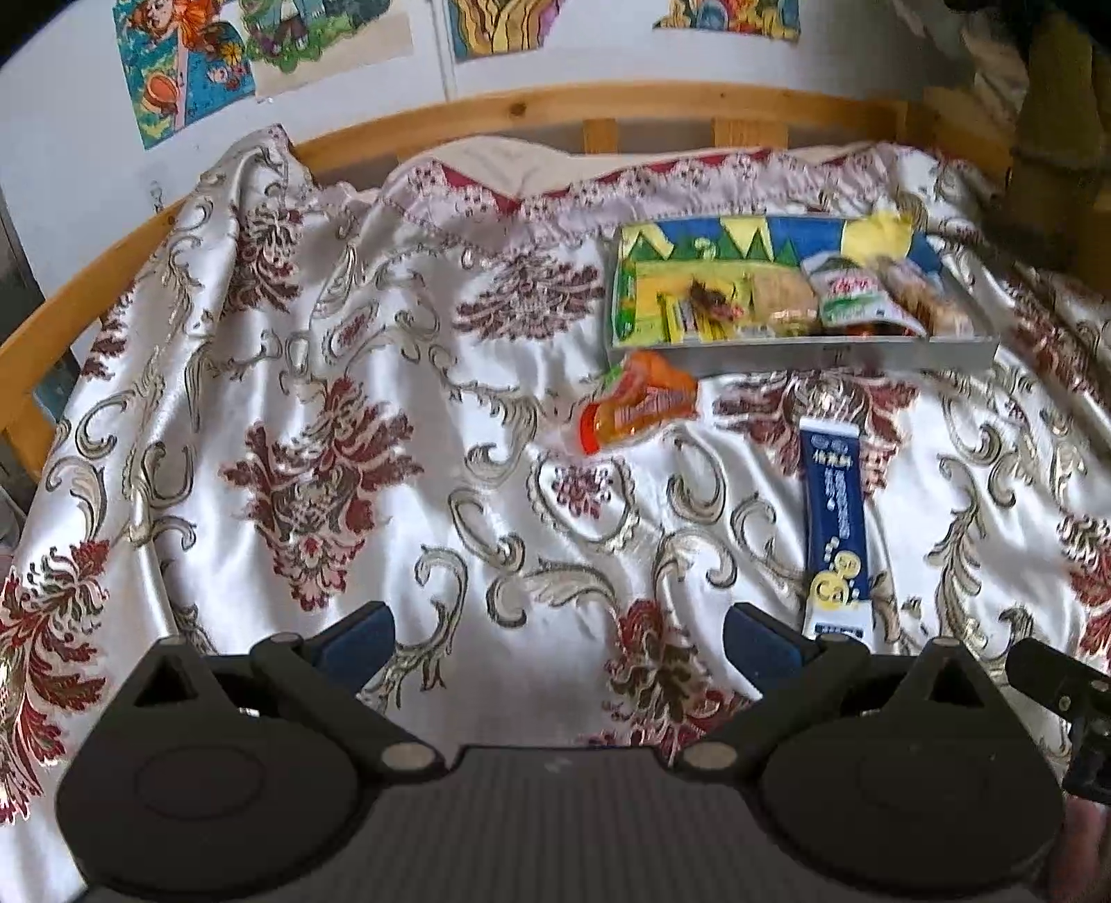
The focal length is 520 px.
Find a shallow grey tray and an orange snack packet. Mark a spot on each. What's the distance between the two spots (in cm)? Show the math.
Shallow grey tray: pixel (903, 351), depth ≈ 34.3 cm
Orange snack packet: pixel (636, 410), depth ≈ 34.0 cm
Offset in the image plane ≈ 23.7 cm
Depth offset = 34.3 − 34.0 = 0.3 cm
Total distance = √(offset in the image plane² + depth offset²) = √(23.7² + 0.3²) = 23.7 cm
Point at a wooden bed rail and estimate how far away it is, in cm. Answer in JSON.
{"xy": [556, 105], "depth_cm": 56.7}
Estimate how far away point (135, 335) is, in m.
0.331
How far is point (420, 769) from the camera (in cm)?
5.6
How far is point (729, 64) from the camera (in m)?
0.557
